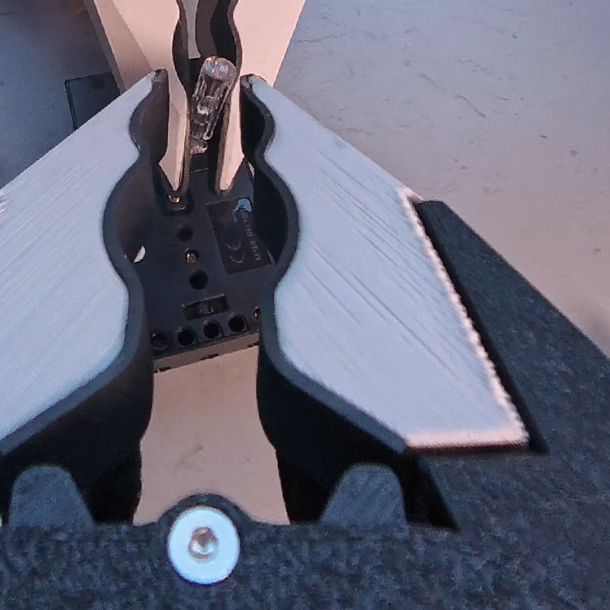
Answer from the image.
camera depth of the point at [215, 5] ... 18 cm
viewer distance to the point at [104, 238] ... 9 cm
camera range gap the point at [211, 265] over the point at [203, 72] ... 6 cm
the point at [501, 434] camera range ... 7 cm
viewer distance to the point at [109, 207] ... 9 cm
